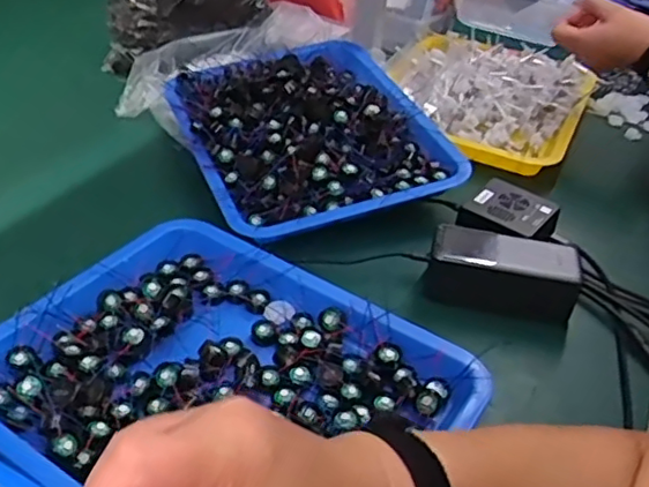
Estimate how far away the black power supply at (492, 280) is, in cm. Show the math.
Endpoints: (429, 260), (580, 287)
Real size ≈ 13.9 cm
Size in pixels = √((580 - 429)² + (287 - 260)²) = 153 px
Focal length ≈ 670 px
Depth = focal length × real size / size in pixels = 670 × 13.9 / 153 = 60.9 cm
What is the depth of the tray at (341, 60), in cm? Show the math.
Endpoints: (165, 91), (470, 175)
Real size ≈ 35.8 cm
Size in pixels = √((470 - 165)² + (175 - 91)²) = 316 px
Depth = focal length × real size / size in pixels = 670 × 35.8 / 316 = 75.9 cm
